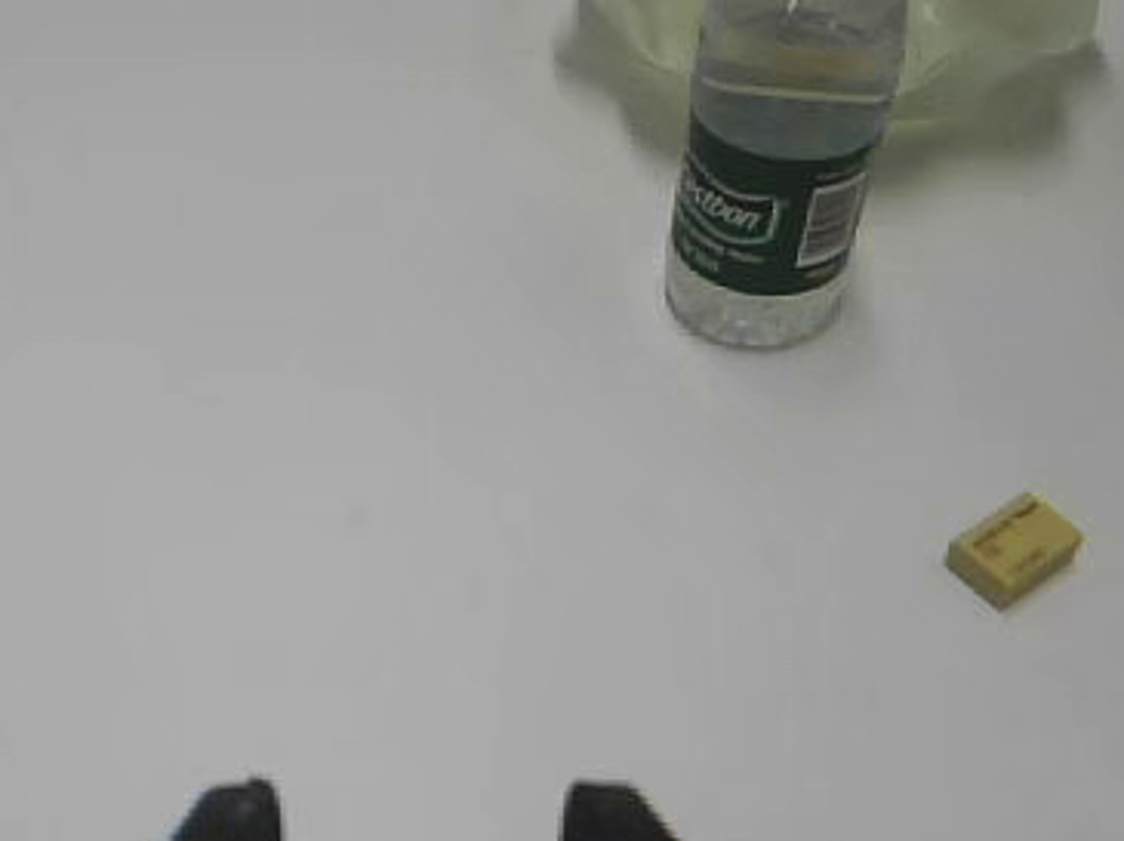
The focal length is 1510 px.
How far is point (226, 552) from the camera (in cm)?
44.6
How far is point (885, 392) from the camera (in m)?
0.485
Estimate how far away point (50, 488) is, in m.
0.464
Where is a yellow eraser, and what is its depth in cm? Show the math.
Position in the image: (1020, 543)
Edge pixels: (967, 582), (1060, 517)
Span in the image = sqrt((1060 - 967)^2 + (582 - 517)^2) = 113 px
Physical span ≈ 3.4 cm
Depth = focal length * physical span / span in the image = 1510 * 3.4 / 113 = 45.4 cm
